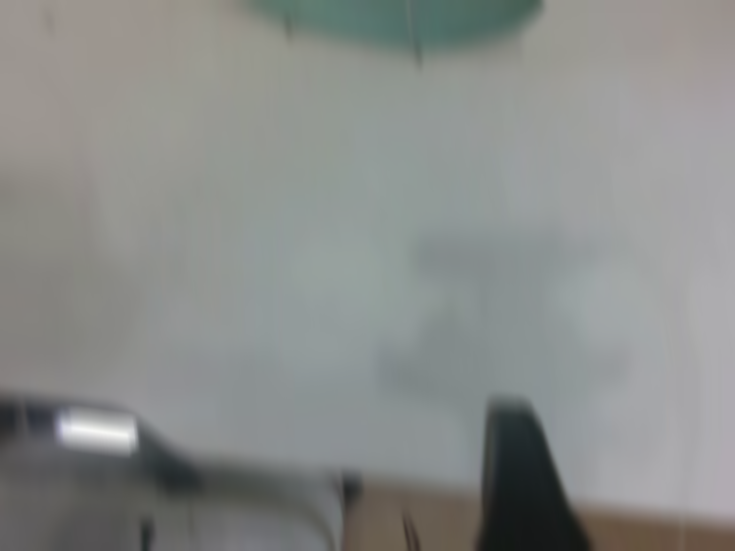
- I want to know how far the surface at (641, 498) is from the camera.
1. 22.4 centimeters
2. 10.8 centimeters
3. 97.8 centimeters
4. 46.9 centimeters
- 4. 46.9 centimeters
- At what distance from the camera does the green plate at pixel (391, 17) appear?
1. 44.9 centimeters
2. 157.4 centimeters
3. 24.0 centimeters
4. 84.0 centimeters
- 1. 44.9 centimeters
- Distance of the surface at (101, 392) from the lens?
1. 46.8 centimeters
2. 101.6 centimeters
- 1. 46.8 centimeters
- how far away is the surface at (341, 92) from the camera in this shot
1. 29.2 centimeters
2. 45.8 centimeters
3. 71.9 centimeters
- 2. 45.8 centimeters
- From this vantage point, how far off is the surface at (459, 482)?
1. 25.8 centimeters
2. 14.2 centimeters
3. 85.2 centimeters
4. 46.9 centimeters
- 4. 46.9 centimeters
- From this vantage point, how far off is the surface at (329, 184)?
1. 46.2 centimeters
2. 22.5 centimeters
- 1. 46.2 centimeters
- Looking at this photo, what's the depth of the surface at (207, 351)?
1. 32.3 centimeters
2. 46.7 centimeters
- 2. 46.7 centimeters
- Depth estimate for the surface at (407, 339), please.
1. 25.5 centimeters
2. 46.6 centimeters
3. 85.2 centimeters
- 2. 46.6 centimeters
